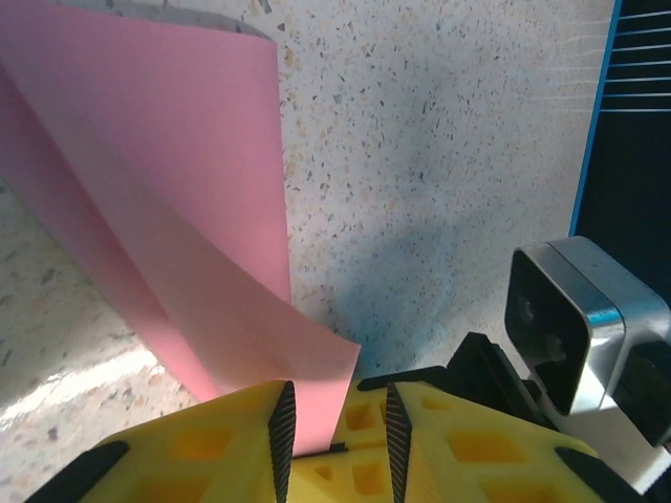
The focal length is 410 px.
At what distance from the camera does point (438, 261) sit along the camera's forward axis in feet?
0.785

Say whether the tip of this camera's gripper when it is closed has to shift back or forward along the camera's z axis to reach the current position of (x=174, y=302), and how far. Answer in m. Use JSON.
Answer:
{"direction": "forward", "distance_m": 0.018}

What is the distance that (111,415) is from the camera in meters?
0.107

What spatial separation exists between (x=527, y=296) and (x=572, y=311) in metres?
0.023

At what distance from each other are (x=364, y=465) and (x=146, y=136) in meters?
0.118

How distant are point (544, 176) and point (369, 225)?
270 mm

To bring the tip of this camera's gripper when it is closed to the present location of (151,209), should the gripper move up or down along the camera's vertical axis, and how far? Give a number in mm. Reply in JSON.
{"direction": "up", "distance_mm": 45}

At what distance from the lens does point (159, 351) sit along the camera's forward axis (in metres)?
0.113

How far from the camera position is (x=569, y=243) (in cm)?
13.1

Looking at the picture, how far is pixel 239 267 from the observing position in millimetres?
124

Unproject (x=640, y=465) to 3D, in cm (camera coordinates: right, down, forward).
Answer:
(10.0, 7.1, 13.3)

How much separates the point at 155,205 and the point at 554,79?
0.351m

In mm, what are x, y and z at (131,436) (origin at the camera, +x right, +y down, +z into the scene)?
(-32, 30, 64)

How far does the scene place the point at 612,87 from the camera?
1.720 feet

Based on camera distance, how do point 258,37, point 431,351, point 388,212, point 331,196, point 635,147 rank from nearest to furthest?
point 258,37 → point 331,196 → point 388,212 → point 431,351 → point 635,147

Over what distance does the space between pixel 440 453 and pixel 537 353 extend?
0.312 feet

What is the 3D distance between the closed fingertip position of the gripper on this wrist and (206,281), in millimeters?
52

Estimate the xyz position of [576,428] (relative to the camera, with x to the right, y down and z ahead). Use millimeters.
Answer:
(85, 62, 142)

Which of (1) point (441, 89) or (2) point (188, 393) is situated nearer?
(2) point (188, 393)

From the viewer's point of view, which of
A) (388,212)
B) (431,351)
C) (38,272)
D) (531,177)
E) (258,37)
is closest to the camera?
(38,272)

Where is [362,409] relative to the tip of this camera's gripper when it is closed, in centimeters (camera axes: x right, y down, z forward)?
(0.9, 2.4, 5.7)

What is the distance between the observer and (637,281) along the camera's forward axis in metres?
0.113

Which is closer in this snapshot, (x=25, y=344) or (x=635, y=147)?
(x=25, y=344)

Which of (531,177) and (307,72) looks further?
(531,177)

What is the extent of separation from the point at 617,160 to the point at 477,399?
20.62 inches

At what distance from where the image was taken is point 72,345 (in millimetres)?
96

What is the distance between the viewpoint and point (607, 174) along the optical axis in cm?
54.2
